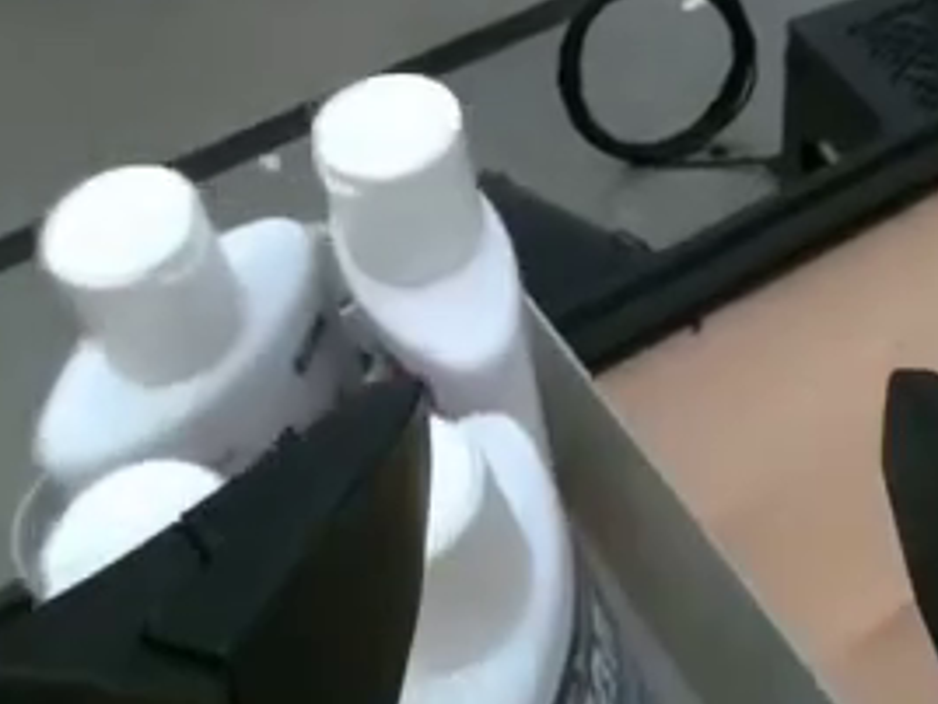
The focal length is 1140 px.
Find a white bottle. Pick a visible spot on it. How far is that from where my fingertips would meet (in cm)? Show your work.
Where the fingertips would meet: at (650, 409), depth ≈ 11.0 cm
White bottle: at (421, 246), depth ≈ 20.5 cm
Forward = object depth - fingertip depth = 20.5 - 11.0 = 9.5 cm
Right of the fingertips ≈ -3.2 cm
Down from the fingertips ≈ -1.3 cm
Total distance = √(forward² + right² + down²) = √(9.5² + (-3.2)² + (-1.3)²) = 10.1 cm
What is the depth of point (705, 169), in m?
1.56
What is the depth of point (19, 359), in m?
1.50
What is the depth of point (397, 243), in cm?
20.5
